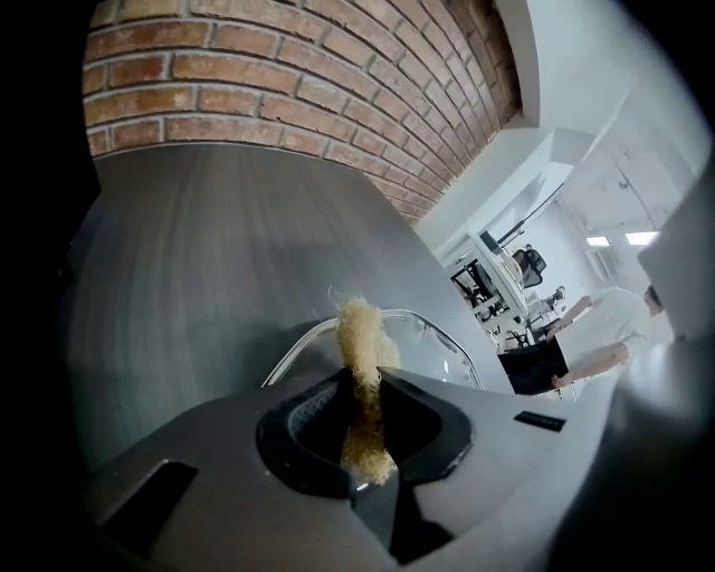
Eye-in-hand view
**How far off is the fuzzy tan scrubber at (359, 335) from whoever took this picture? [centimetres]**
9.1cm

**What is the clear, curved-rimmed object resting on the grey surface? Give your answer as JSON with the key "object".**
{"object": "transparent bowl or dish"}

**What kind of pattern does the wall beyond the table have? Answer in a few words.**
Rows of bricks with pale mortar lines

**Does the point at (501, 385) appear closer to the camera than the point at (516, 285) in this picture?**
yes

**What distance is the point at (223, 363) from the camera at? [centimetres]**
9.2cm

**How far is the point at (223, 363) to the point at (240, 251)? [centimetres]**
10.3cm

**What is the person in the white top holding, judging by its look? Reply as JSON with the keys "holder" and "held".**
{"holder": "person in white top", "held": "dark, flat-sided object"}

